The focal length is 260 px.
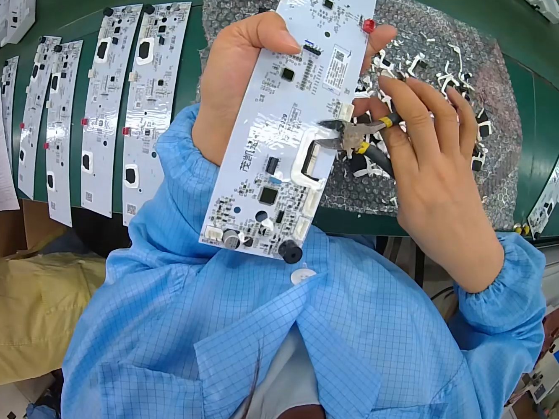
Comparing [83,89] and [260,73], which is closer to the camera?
[260,73]

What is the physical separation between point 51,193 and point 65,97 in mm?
184

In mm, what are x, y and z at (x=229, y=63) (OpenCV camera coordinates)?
(-27, -86, 132)

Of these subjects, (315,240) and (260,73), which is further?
(315,240)

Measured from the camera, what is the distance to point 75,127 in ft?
0.989

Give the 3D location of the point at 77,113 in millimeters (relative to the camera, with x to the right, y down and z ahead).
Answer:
(-317, -151, 293)

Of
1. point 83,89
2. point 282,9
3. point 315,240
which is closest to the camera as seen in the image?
point 282,9

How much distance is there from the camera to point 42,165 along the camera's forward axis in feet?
1.051

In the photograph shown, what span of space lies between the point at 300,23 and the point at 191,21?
205 millimetres

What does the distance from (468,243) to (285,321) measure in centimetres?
14.9

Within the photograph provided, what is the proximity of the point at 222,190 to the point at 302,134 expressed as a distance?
64mm

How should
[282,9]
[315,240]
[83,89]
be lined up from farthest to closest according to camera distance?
[83,89] → [315,240] → [282,9]

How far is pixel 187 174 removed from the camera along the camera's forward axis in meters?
0.171

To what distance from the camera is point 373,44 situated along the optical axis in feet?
0.511

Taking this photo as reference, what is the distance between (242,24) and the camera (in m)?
0.125

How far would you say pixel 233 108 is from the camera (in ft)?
0.477

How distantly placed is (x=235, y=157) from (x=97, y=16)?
0.361 metres

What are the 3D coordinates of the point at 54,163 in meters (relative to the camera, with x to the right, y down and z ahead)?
(-0.393, -0.077, 0.319)

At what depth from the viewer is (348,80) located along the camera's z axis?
0.163 meters

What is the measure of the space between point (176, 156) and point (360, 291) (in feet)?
0.581

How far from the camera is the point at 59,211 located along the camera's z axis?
34.8cm

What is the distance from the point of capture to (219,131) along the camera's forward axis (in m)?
0.153
